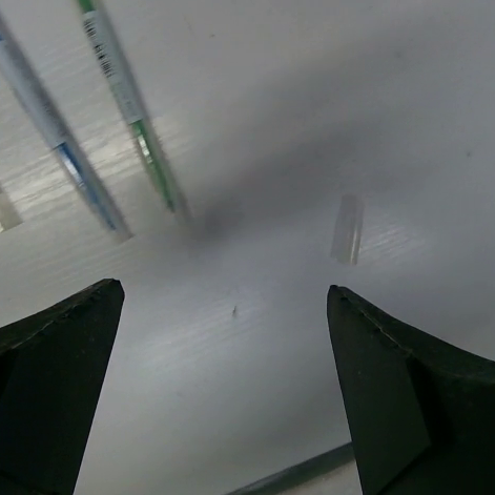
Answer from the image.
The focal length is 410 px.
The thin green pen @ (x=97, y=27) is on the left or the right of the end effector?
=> The thin green pen @ (x=97, y=27)? left.
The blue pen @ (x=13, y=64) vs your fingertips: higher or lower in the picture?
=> The blue pen @ (x=13, y=64) is higher in the picture.
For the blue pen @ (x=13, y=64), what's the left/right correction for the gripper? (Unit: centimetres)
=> Roughly 9.5 cm left for the blue pen @ (x=13, y=64).
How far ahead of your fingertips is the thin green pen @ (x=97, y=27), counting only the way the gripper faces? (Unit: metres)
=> 0.107 m forward.
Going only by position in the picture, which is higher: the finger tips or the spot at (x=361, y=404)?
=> In the picture, the finger tips appear higher than the spot at (x=361, y=404).
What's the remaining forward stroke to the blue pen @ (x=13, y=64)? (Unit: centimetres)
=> 9.4 cm in the pointing direction.
